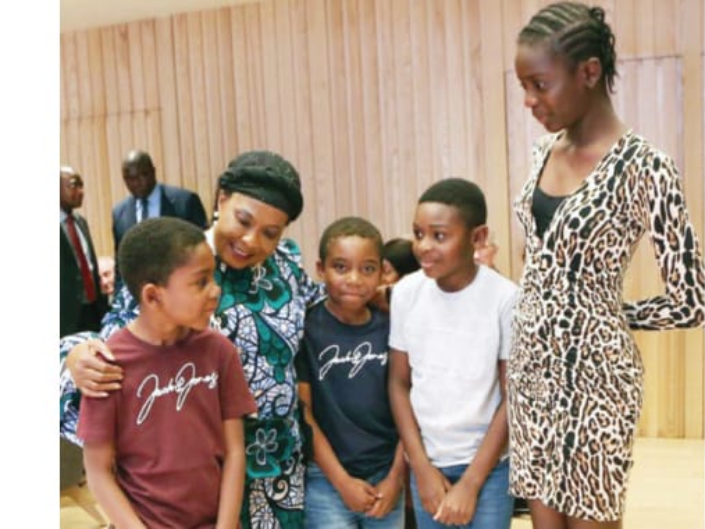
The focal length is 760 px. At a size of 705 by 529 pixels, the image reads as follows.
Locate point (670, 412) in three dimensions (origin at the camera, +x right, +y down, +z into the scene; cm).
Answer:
(178, 83, 417)

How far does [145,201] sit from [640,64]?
308 centimetres

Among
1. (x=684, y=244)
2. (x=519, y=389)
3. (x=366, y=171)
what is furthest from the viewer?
(x=366, y=171)

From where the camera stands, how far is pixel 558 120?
1.20 metres

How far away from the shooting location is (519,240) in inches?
177

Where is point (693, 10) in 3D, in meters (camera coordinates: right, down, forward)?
(1.82, -1.36, 3.98)

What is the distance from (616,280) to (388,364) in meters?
0.64

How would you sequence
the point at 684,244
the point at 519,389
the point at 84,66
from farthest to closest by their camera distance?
1. the point at 84,66
2. the point at 519,389
3. the point at 684,244

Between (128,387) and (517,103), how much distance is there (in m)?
3.52

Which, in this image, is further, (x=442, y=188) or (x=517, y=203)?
(x=442, y=188)

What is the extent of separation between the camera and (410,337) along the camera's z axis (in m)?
1.64

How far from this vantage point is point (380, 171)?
15.9ft

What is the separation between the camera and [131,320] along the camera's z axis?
1.50 m

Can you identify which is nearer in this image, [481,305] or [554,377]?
[554,377]

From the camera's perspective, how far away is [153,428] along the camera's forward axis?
1360mm

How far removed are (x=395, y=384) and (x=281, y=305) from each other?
31 cm

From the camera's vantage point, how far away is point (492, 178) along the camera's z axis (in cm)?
449

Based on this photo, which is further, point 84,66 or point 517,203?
point 84,66

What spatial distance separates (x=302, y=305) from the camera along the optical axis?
1675mm

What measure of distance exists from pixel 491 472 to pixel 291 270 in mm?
614

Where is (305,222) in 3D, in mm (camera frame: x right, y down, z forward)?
(-314, -283, 5067)

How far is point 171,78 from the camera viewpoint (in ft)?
17.9

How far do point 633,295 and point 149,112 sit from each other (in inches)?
141
